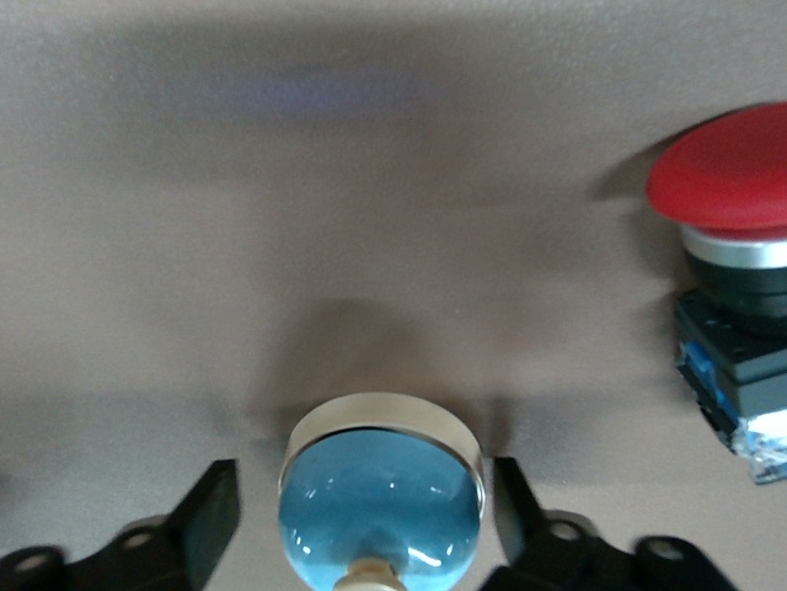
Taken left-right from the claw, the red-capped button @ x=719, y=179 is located 7 centimetres to the right.
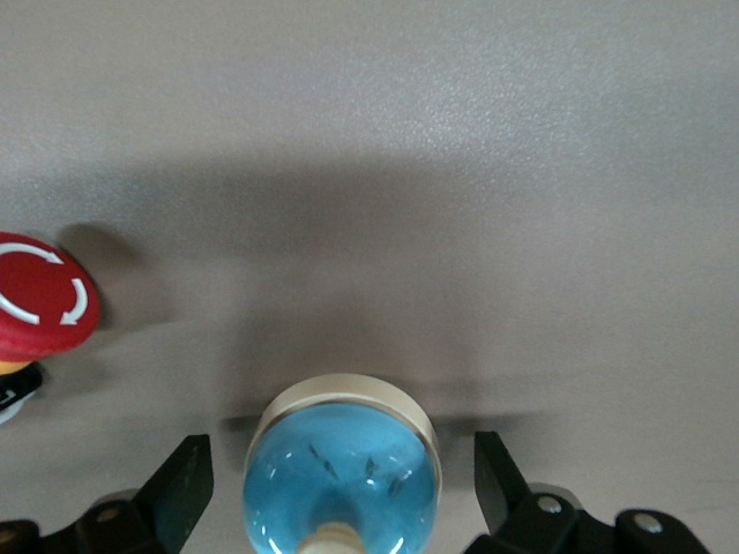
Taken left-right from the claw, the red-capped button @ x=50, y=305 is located 8 centimetres to the left.
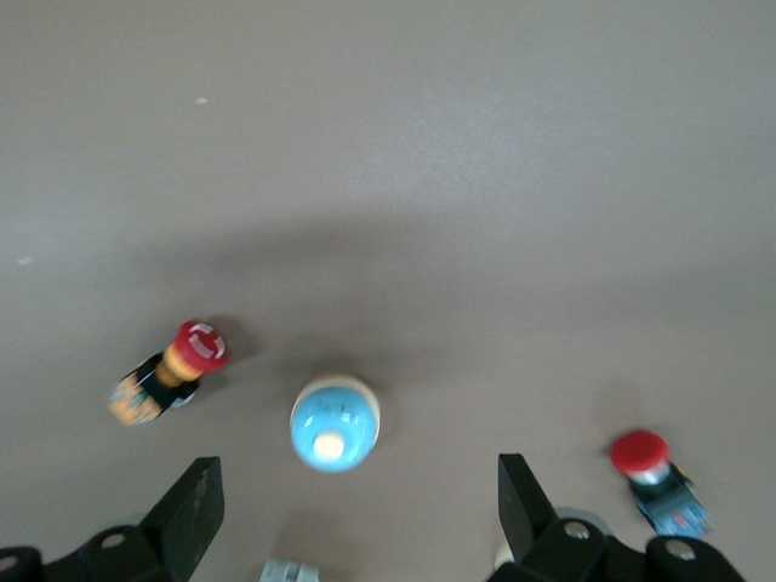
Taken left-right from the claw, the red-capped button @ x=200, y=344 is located 11 centimetres to the left.
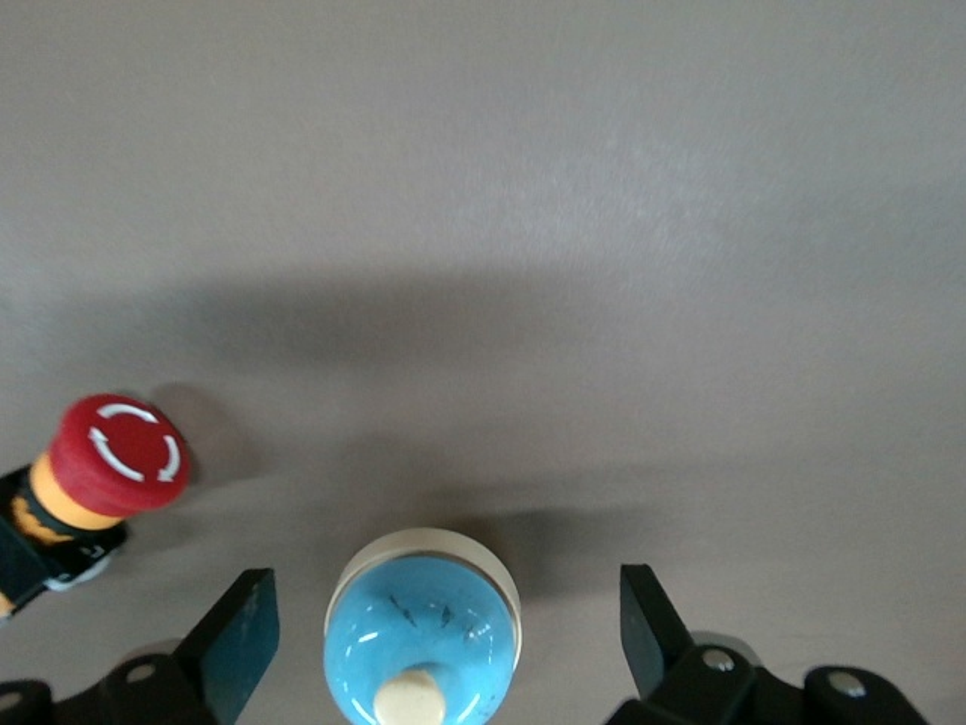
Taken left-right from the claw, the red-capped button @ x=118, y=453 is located 9 centimetres to the left.
